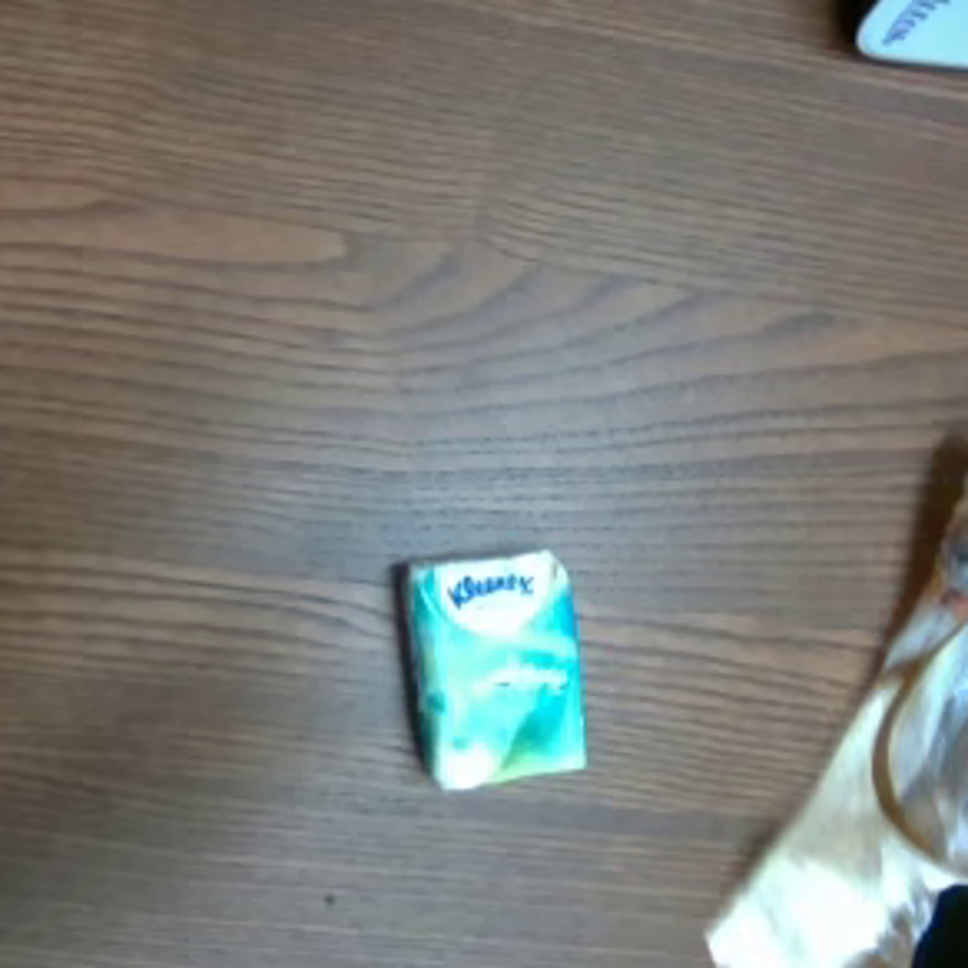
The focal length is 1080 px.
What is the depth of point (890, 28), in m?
0.389
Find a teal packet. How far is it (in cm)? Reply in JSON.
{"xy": [492, 608], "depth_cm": 35.8}
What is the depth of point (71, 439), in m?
0.367
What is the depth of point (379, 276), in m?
0.383
